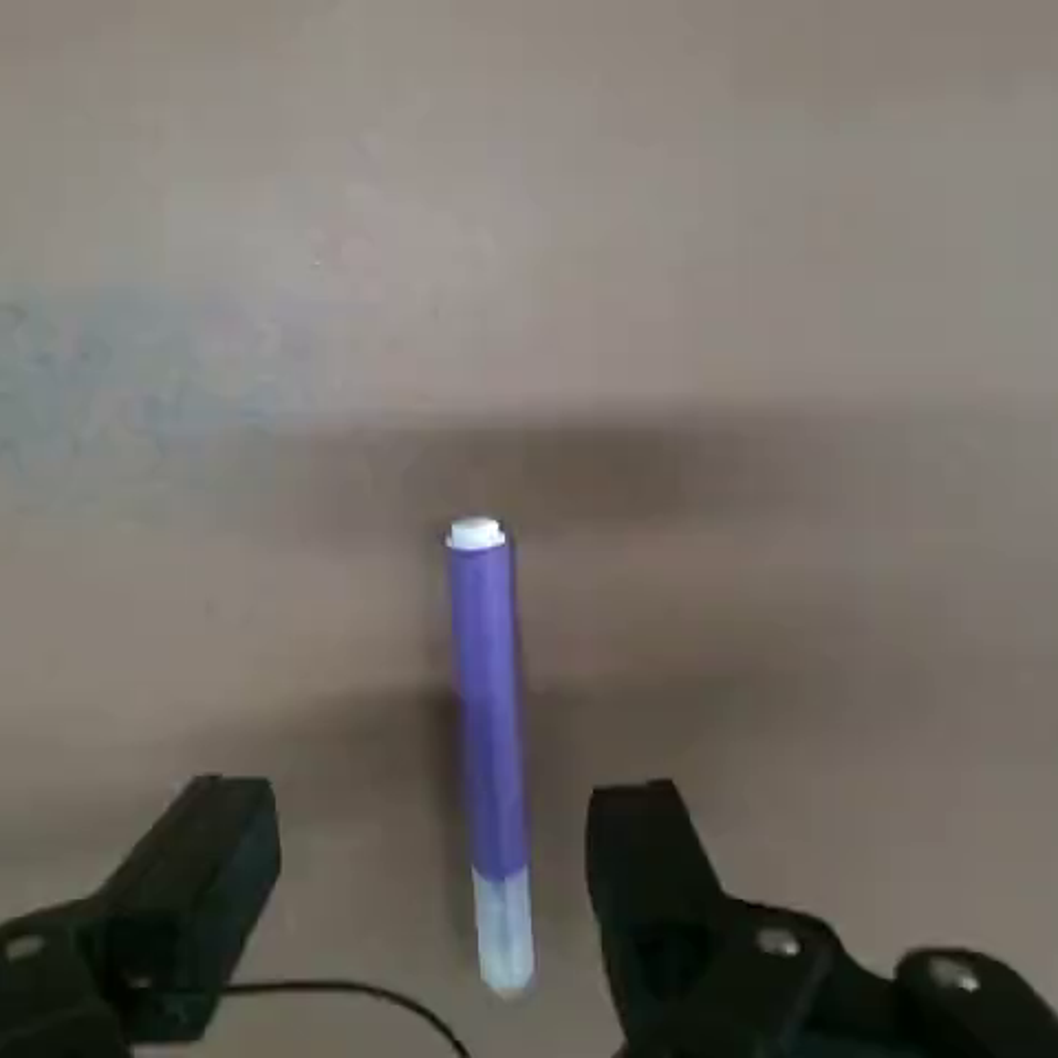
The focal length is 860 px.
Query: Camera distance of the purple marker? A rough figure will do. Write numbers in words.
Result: twenty-three centimetres
